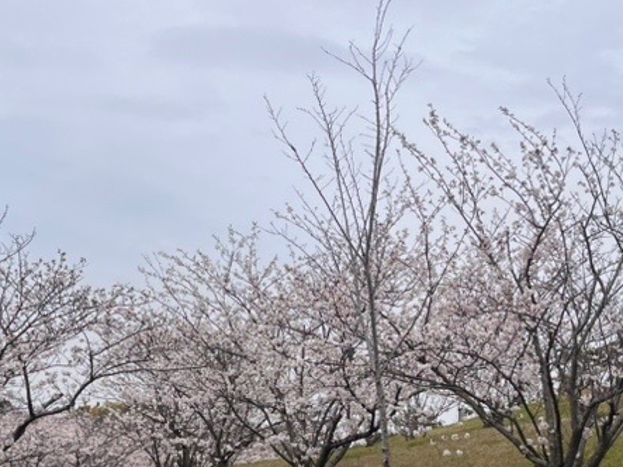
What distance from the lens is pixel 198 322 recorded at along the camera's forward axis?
2639 cm

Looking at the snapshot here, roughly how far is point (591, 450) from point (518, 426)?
6755 millimetres

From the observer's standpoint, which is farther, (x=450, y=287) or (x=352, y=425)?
(x=352, y=425)

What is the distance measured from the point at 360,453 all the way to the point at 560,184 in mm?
17224

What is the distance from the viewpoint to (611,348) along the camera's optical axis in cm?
1689

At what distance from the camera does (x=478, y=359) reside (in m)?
17.5

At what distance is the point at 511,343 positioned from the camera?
1817cm

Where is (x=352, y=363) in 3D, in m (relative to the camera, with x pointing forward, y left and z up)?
(19.53, -0.70, -2.23)

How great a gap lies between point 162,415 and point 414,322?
15.3 m

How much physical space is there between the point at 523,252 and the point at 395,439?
17.2 meters

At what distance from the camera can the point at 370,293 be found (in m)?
9.44

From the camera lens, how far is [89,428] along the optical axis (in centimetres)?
4595

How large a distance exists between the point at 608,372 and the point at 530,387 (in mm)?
2300

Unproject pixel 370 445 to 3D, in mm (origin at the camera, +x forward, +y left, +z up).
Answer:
(33019, -1715, -6139)

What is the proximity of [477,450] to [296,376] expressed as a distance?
19.8ft

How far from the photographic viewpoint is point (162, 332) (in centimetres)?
2292

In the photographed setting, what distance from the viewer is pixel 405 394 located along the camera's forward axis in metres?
20.9

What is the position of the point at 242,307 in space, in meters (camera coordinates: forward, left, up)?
(26.52, 1.59, -1.72)

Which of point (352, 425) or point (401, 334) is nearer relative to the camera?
point (401, 334)

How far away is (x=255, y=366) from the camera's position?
23914mm
